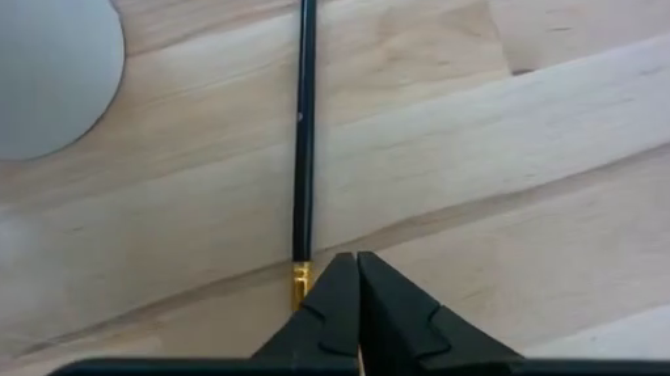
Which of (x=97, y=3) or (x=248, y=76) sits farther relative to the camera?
(x=248, y=76)

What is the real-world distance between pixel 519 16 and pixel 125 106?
14.9cm

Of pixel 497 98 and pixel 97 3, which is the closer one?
pixel 97 3

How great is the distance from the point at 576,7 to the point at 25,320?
0.228 meters

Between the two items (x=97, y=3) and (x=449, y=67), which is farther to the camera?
(x=449, y=67)

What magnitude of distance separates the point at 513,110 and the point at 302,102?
0.076m

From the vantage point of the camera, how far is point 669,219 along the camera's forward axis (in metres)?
0.152

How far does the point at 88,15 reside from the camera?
12.3 cm

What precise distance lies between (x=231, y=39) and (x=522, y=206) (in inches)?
4.76

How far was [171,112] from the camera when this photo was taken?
152mm

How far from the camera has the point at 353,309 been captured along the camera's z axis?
0.073m

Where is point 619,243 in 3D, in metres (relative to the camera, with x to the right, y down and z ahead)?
(0.099, 0.019, 0.150)

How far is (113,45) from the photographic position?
14.3 cm

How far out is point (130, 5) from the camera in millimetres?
157

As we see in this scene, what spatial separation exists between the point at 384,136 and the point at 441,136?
0.020 meters

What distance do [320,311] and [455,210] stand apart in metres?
0.091

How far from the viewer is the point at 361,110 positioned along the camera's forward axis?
15.4 cm

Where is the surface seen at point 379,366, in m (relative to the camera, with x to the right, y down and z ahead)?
(0.008, 0.033, 0.079)

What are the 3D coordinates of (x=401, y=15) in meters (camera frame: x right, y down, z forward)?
(0.025, -0.064, 0.160)

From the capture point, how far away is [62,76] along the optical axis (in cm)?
11.8

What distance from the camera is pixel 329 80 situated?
0.155m
